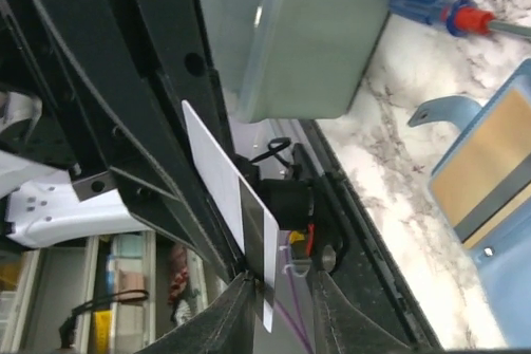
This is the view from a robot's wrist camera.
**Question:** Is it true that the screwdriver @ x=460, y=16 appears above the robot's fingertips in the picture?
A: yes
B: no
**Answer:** A

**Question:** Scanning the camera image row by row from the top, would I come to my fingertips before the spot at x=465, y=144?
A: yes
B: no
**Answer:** B

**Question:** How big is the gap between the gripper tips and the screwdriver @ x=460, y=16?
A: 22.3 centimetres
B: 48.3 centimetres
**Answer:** A

